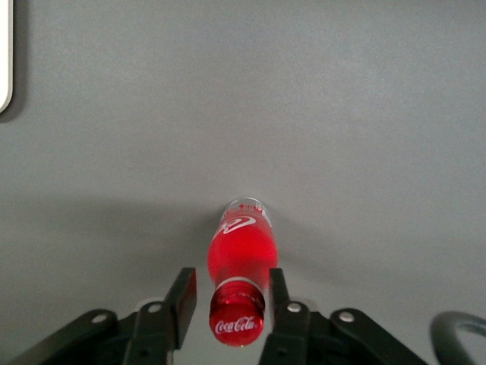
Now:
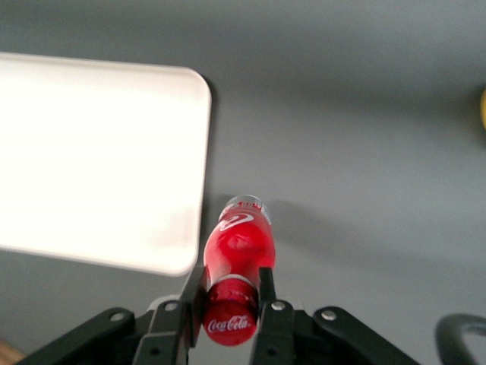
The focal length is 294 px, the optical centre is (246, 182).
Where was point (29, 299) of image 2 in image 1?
out of view
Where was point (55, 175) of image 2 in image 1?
out of view
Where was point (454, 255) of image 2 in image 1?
[325, 93]
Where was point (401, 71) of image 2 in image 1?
out of view
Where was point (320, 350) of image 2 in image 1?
on the gripper
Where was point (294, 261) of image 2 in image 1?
[134, 104]
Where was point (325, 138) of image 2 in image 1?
out of view
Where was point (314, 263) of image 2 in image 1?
[158, 105]
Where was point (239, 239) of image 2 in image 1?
moved
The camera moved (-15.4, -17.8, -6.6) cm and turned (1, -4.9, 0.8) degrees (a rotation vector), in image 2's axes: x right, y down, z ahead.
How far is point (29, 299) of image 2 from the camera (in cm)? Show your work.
Same point in image 1: out of view, so can't triangulate
Depth ≈ 42.2 cm
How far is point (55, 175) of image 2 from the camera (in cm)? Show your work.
Same point in image 1: out of view, so can't triangulate
Depth ≈ 39.3 cm
